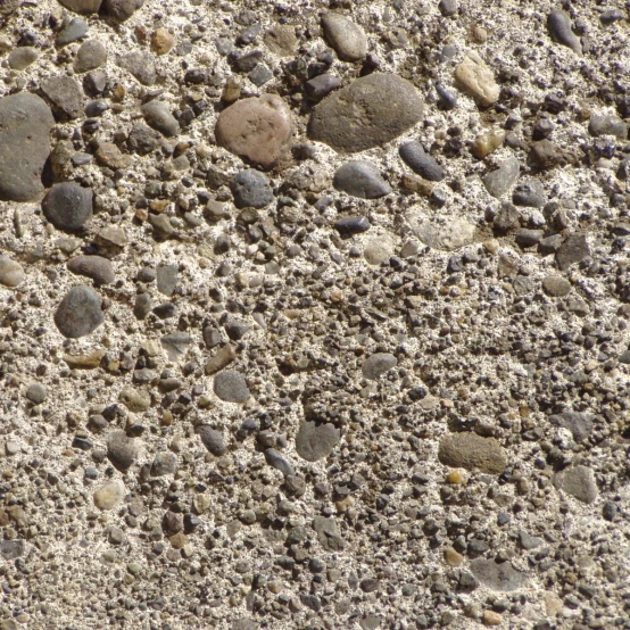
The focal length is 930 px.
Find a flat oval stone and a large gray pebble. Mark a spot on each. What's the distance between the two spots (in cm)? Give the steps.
Flat oval stone: pixel (366, 113), depth ~ 31.4 cm
Large gray pebble: pixel (11, 146), depth ~ 31.1 cm
Gap across the image ~ 12.0 cm
Depth gap = 31.4 - 31.1 = 0.3 cm
Distance = sqrt(gap across the image**2 + depth gap**2) = sqrt(12.0**2 + 0.3**2) = 12.0 cm
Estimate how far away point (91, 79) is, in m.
0.31
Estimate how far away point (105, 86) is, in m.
0.31
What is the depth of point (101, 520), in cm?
31.1
